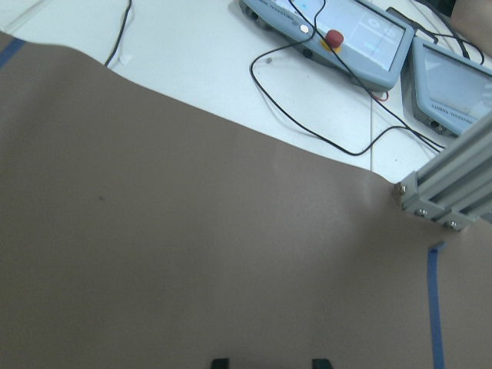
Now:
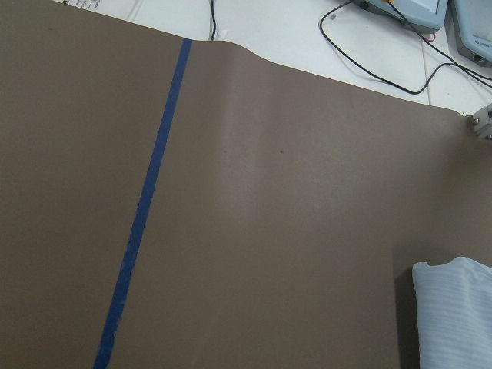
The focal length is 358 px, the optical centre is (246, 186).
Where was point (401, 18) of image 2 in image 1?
[347, 70]
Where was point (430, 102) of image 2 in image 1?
[371, 167]
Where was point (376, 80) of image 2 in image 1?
[307, 134]
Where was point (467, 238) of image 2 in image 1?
[365, 361]
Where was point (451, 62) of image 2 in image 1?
[403, 126]
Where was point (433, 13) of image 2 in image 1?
[386, 70]
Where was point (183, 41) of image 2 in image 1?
[13, 41]
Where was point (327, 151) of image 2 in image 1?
[175, 208]
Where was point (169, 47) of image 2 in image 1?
out of view
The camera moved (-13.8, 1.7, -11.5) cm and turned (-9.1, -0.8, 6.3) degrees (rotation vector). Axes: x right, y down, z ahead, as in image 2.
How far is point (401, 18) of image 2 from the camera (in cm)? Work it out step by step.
Match in image 1: (347, 70)
Lens distortion: small
Without the rotation = (347, 70) rotated by (9.1, 0.8, -6.3) degrees = (342, -9)
Parallax in x = 342 - 401 = -59 px
Pixels from centre = 342 - 246 = 96 px
Depth = (focal length × move right - pixels from centre × move ahead) / parallax = (358 × (-13.8) - 96 × (-11.5)) / (-59) = (-4940.4 - (-1104)) / (-59) = -3836.4 / (-59) = 65.0 cm
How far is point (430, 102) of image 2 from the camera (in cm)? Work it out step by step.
Match in image 1: (371, 167)
Lens distortion: small
Without the rotation = (371, 167) rotated by (9.1, 0.8, -6.3) degrees = (374, 94)
Parallax in x = 374 - 430 = -56 px
Pixels from centre = 374 - 246 = 128 px
Depth = (focal length × move right - pixels from centre × move ahead) / parallax = (358 × (-13.8) - 128 × (-11.5)) / (-56) = (-4940.4 - (-1472)) / (-56) = -3468.4 / (-56) = 61.9 cm
